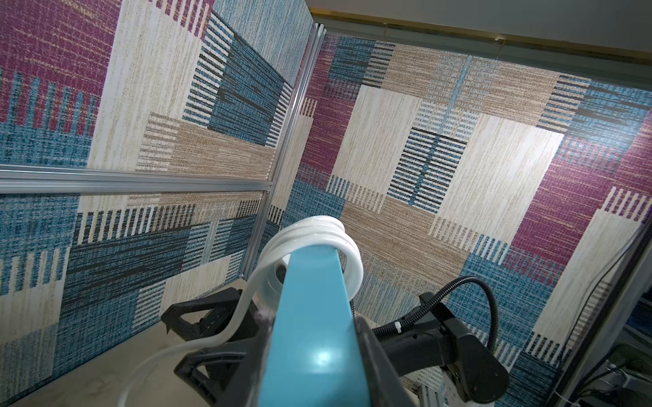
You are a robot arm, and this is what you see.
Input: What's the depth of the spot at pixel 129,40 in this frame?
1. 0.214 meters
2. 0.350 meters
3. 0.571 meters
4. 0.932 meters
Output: 2.
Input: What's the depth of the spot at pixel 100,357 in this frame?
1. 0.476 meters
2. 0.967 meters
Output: 1.
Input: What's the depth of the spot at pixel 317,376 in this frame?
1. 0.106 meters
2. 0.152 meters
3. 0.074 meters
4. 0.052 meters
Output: 3.
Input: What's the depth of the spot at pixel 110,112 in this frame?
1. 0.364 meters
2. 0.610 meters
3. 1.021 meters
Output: 1.
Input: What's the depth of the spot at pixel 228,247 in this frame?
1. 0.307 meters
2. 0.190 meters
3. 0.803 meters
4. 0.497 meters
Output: 3.
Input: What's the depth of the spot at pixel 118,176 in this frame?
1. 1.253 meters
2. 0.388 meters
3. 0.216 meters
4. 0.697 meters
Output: 2.
